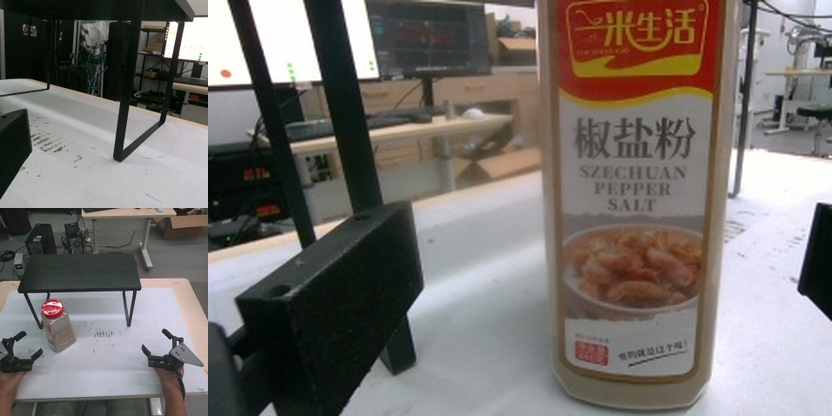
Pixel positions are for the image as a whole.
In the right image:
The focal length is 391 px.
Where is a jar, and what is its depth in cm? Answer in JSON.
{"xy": [633, 201], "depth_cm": 13.8}
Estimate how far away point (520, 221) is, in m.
0.375
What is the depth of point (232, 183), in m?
2.058
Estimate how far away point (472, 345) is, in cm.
20.9
